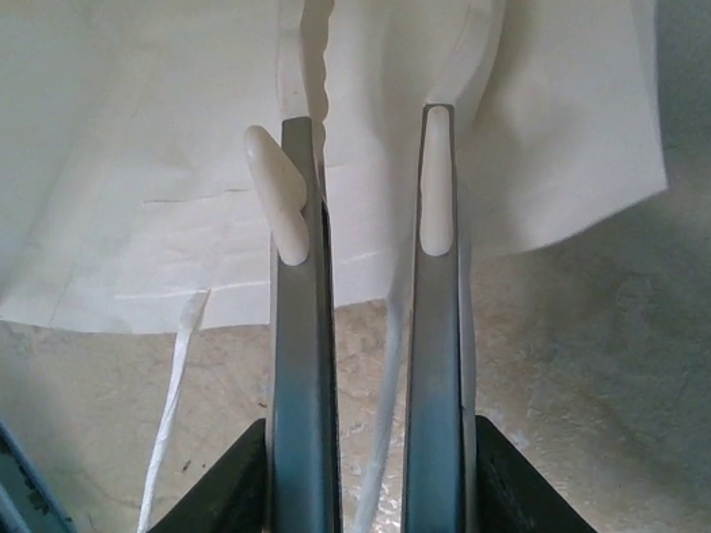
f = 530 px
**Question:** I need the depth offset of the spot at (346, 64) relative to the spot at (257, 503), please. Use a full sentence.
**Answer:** Seen from the camera, the spot at (346, 64) lies further off than the spot at (257, 503) by about 13.7 centimetres.

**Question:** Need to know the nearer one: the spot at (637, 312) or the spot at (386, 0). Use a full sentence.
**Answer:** Measured from the camera, the closer of the spot at (637, 312) and the spot at (386, 0) is the spot at (637, 312).

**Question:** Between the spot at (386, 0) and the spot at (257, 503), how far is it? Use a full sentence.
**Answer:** Measured in 3D, the distance from the spot at (257, 503) to the spot at (386, 0) is 20.2 centimetres.

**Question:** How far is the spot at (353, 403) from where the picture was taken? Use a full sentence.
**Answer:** The distance from the camera to the spot at (353, 403) is 20.0 centimetres.

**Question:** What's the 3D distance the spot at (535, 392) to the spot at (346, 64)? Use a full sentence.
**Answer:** The Euclidean distance from the spot at (535, 392) to the spot at (346, 64) measures 14.4 centimetres.

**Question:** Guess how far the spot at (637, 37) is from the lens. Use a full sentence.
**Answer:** From the lens, the spot at (637, 37) is about 19.0 centimetres away.

